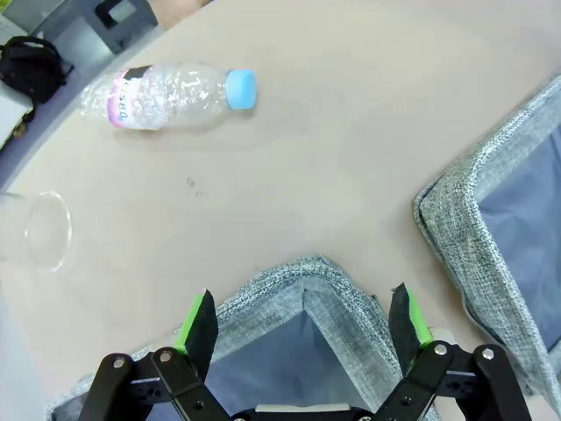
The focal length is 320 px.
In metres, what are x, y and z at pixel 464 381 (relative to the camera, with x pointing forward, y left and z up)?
(0.083, -0.060, -0.055)

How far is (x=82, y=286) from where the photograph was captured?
0.890 ft

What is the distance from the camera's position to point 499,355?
0.271 feet

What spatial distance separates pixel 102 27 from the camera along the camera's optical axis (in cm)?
120.5

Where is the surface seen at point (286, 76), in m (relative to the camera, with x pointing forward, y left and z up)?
(0.258, -0.002, 0.121)

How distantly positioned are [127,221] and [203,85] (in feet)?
0.46

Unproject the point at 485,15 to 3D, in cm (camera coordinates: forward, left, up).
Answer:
(23.4, -21.0, 20.8)

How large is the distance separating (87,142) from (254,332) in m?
0.26

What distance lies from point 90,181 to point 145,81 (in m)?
0.12

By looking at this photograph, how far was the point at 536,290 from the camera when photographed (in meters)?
0.20

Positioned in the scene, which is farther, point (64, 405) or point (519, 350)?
point (64, 405)

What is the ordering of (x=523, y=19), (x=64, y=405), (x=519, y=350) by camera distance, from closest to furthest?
(x=519, y=350), (x=64, y=405), (x=523, y=19)

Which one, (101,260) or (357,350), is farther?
(101,260)

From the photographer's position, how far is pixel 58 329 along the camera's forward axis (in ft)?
0.90

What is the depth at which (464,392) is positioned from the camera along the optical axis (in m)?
0.09

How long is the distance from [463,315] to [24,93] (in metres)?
2.06

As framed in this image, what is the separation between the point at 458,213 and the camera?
0.501 ft

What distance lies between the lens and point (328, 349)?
22.2 centimetres

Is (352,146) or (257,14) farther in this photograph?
(257,14)

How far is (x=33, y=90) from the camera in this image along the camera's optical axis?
50.72 inches

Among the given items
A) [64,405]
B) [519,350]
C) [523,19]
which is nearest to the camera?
[519,350]

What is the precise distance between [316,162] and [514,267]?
0.602 feet

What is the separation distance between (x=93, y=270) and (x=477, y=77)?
1.332 ft
